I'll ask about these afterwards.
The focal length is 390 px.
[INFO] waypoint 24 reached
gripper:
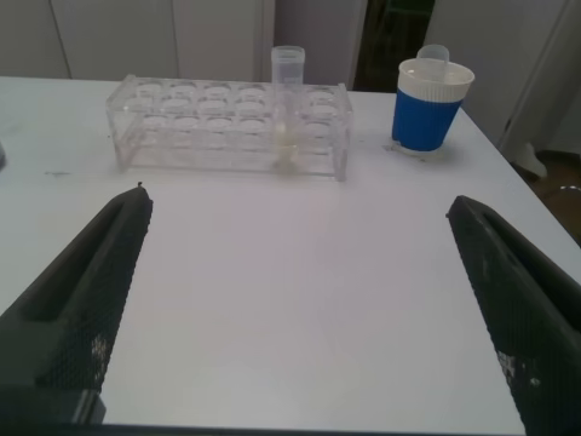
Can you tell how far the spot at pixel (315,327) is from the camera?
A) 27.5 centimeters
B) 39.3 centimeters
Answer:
A) 27.5 centimeters
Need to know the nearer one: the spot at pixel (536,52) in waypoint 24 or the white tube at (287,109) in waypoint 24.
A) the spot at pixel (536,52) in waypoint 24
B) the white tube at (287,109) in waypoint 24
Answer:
B) the white tube at (287,109) in waypoint 24
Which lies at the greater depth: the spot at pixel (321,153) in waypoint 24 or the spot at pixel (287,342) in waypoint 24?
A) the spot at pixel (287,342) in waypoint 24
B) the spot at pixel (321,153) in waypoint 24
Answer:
B) the spot at pixel (321,153) in waypoint 24
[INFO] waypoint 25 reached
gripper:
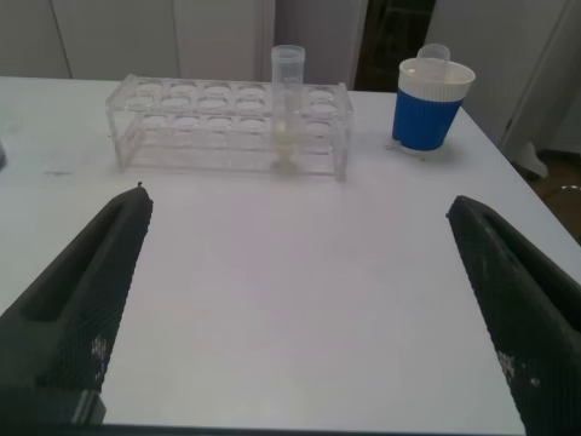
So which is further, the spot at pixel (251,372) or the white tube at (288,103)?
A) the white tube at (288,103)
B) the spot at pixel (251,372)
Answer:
A) the white tube at (288,103)
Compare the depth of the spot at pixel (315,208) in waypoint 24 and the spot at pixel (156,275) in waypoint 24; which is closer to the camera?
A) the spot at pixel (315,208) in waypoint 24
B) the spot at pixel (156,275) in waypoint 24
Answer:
B) the spot at pixel (156,275) in waypoint 24
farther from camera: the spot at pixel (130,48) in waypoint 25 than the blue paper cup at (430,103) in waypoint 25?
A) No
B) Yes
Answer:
B) Yes
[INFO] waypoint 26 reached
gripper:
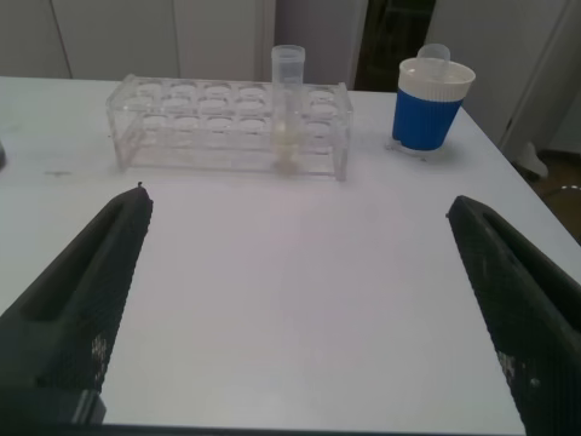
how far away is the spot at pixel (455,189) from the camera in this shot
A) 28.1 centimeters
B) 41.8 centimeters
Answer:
B) 41.8 centimeters
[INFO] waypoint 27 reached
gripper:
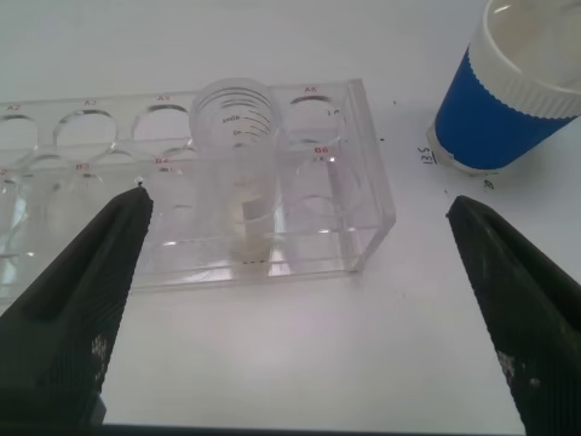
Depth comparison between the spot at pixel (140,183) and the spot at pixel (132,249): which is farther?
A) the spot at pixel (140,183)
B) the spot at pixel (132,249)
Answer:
A) the spot at pixel (140,183)
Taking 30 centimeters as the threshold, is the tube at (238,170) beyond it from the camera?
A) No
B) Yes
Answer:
A) No
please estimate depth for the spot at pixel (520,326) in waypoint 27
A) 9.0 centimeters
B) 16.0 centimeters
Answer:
A) 9.0 centimeters
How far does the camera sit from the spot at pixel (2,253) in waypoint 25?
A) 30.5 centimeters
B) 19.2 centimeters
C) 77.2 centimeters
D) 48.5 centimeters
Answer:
A) 30.5 centimeters
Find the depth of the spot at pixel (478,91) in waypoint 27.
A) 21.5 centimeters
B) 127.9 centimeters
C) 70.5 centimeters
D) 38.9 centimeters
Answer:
A) 21.5 centimeters
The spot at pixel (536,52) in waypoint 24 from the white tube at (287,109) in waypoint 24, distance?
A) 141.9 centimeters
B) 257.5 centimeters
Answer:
A) 141.9 centimeters
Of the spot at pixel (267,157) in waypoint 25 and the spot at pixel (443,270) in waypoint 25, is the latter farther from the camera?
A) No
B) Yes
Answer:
A) No
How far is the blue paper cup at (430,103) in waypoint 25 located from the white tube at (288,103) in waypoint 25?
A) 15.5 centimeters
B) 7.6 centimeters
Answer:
A) 15.5 centimeters
